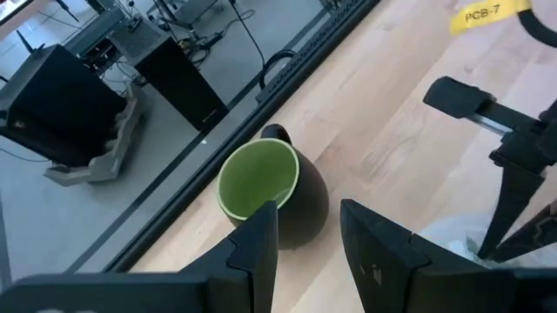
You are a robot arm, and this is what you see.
### Is the gripper lined up with the green mug @ (260, 182) to within 3 cm?
nope

### Distance from the jaw tips to the green mug @ (260, 182) along the approach axis (centimeters)? Tell me briefly.
The approach depth from the fingertips to the green mug @ (260, 182) is about 17.4 cm.

